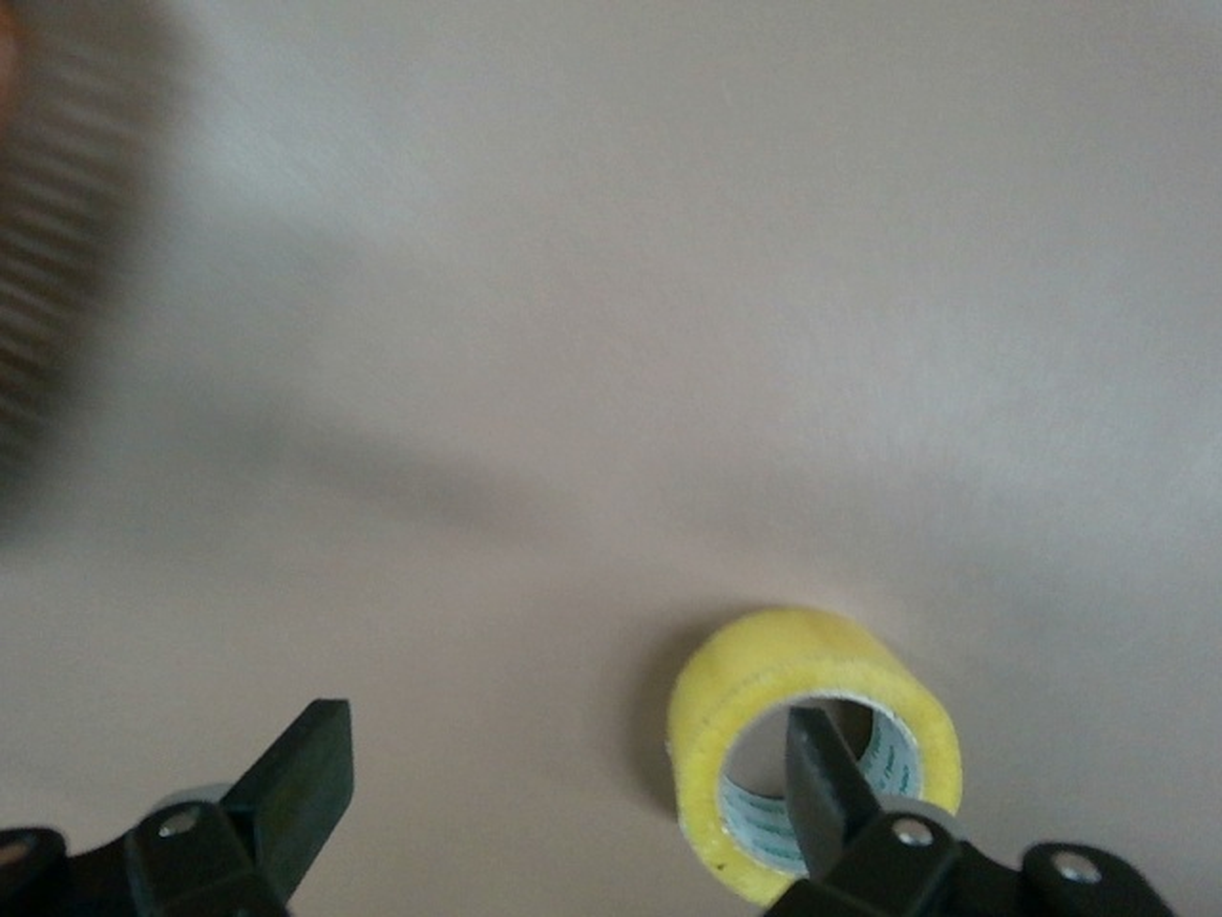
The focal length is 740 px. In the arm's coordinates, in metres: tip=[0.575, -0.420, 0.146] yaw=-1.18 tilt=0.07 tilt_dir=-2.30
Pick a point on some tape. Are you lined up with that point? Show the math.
Tape: pixel (772, 660)
Spot straight below the gripper: (582, 561)
Offset right in the picture ≈ 0.072 m
Offset up in the picture ≈ -0.028 m
Picture right, in the arm's axes = (cos(yaw), sin(yaw)) = (cos(-1.18), sin(-1.18)) = (0.381, -0.925)
Picture up, in the arm's axes = (-sin(yaw), cos(yaw)) = (0.925, 0.381)
Move = offset right × picture right + offset up × picture up = 0.072 × (0.381, -0.925) + (-0.028) × (0.925, 0.381) = (0.002, -0.077) m
Goal = tip + move = (0.575, -0.420) + (0.002, -0.077) = (0.577, -0.497) m
Distance to move = √(0.002² + (-0.077)²) = 0.077 m
Lined up (within 0.02 m)? 0.077 ≥ 0.02, so no
